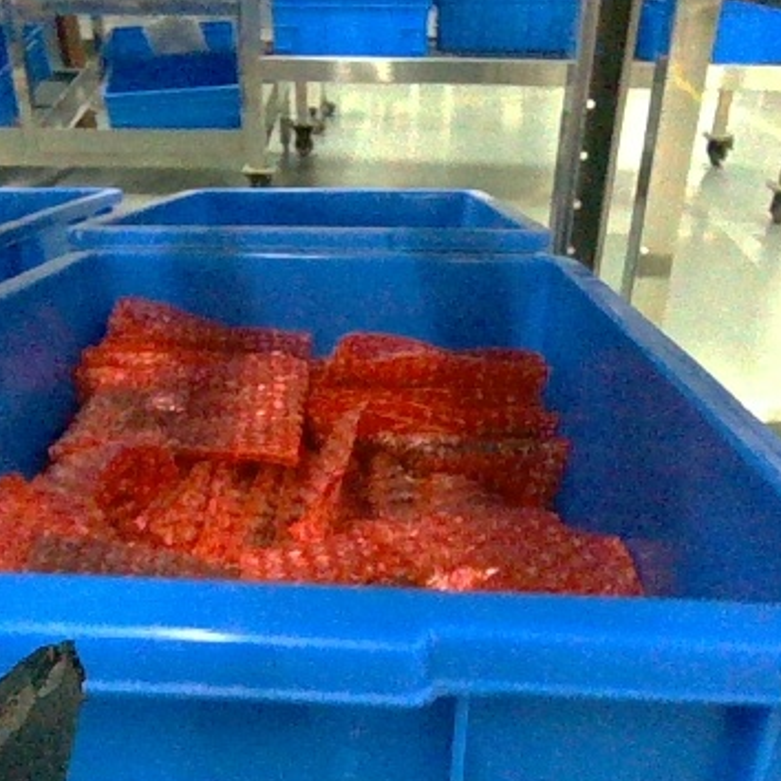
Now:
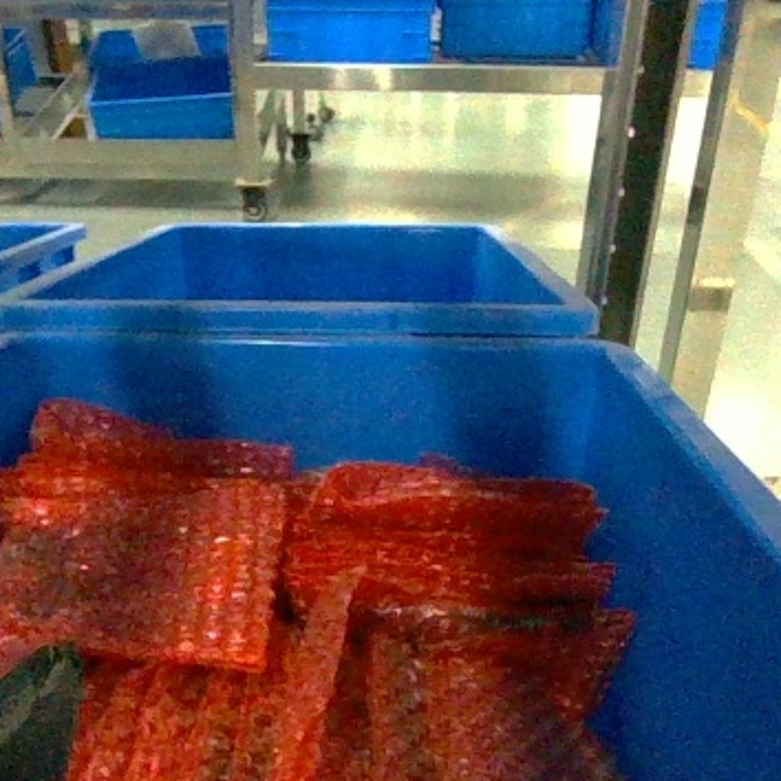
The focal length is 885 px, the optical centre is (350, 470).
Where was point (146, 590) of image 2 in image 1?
[207, 418]
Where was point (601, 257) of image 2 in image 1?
[567, 210]
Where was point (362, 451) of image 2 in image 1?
hidden
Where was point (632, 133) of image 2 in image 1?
[590, 104]
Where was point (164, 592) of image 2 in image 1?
[221, 418]
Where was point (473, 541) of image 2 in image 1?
[450, 392]
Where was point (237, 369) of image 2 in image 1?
[267, 278]
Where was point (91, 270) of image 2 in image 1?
[140, 214]
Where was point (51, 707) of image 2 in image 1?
on the gripper
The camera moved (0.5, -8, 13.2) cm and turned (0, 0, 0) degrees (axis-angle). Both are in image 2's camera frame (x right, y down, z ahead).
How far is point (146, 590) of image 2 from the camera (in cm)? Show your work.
Match in image 1: (207, 418)
Lens distortion: small
Without the rotation = (207, 418) rotated by (0, 0, 0) degrees = (207, 418)
Parallax in y = 418 - 590 = -172 px
Pixels from centre = 418 - 470 = -52 px
Depth = (focal length × move down - pixels from centre × move ahead) / parallax = (885 × (-8) - (-52) × 13.2) / (-172) = (-7080 - (-686.4)) / (-172) = -6393.6 / (-172) = 37.2 cm
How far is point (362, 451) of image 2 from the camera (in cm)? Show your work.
Match in image 1: hidden, so can't triangulate
Estimated depth ≈ 50.8 cm
